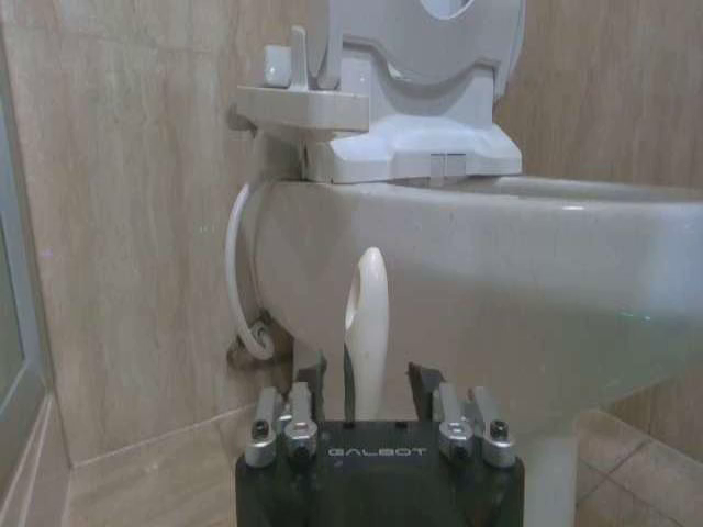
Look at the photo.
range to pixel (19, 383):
51.7 centimeters.
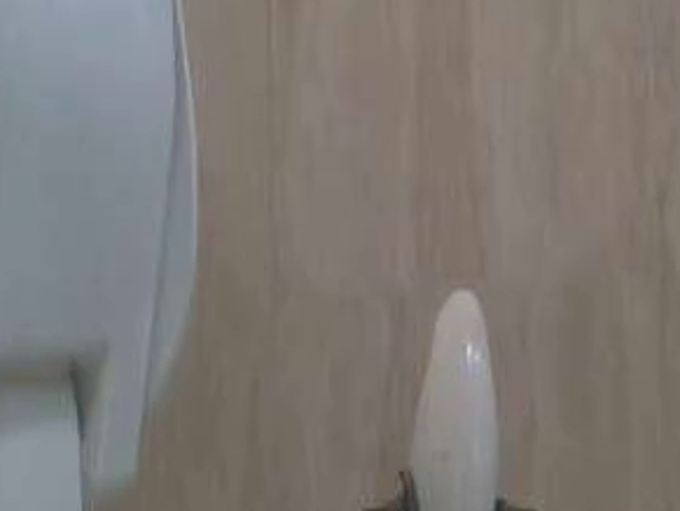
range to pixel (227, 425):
63.9 centimeters.
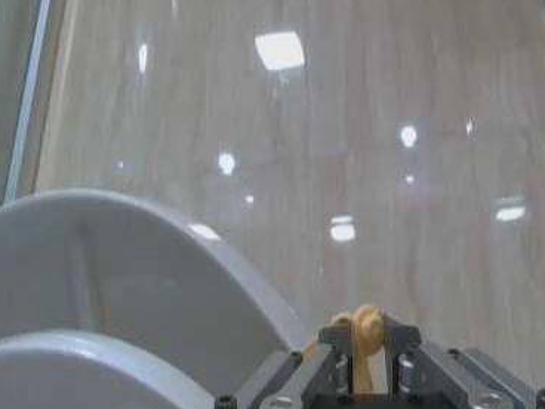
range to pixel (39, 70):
110.5 centimeters.
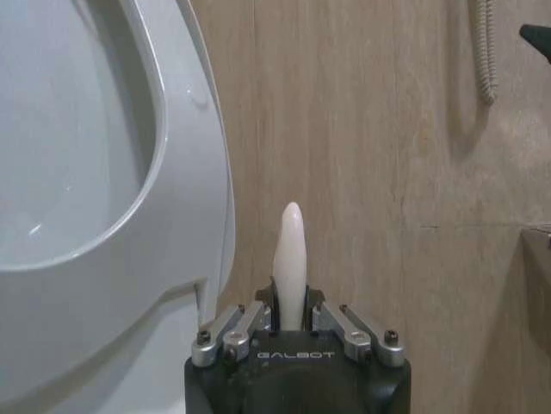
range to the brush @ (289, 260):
20.0 centimeters.
